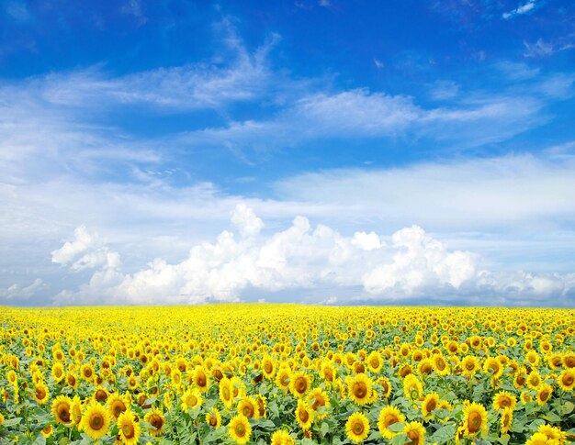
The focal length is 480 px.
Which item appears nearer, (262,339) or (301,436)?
(301,436)

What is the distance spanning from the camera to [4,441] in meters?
5.90

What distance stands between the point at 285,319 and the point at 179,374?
20.1 metres

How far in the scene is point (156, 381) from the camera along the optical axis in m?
9.95

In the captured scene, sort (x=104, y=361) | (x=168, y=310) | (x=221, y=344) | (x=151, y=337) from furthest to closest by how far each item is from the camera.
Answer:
(x=168, y=310), (x=151, y=337), (x=221, y=344), (x=104, y=361)

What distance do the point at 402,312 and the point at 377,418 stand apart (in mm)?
21102

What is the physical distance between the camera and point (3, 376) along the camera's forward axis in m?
13.2

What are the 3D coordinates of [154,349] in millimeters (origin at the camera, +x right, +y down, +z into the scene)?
(-3643, 3480, 13148)

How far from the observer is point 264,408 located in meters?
6.78

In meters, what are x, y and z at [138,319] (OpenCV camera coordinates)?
(-11.25, 7.34, 36.09)

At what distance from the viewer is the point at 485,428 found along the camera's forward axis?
532cm

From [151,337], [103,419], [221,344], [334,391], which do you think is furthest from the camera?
[151,337]

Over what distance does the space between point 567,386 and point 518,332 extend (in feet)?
37.8

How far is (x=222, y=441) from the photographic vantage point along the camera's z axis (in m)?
6.29

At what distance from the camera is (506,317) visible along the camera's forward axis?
2336 centimetres

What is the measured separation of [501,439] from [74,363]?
11.6 m

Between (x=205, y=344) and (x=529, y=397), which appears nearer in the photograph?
(x=529, y=397)

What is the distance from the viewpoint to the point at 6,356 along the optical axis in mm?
14305

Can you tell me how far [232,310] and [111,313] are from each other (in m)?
11.3

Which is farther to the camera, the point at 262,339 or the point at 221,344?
the point at 262,339

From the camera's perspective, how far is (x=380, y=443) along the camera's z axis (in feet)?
18.7

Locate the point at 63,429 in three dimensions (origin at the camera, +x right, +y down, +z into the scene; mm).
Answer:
(-3382, 3139, 7242)

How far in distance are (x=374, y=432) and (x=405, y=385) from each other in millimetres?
1618
